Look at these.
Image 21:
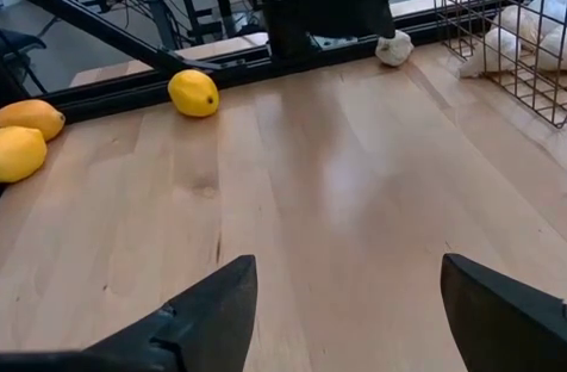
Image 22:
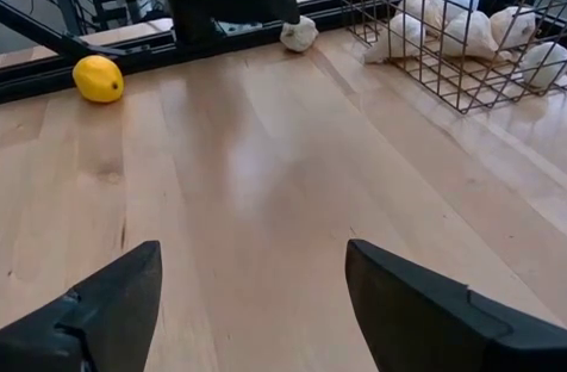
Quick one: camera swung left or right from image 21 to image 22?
right
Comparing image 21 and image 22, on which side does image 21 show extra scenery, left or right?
left
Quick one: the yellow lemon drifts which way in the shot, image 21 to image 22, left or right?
left
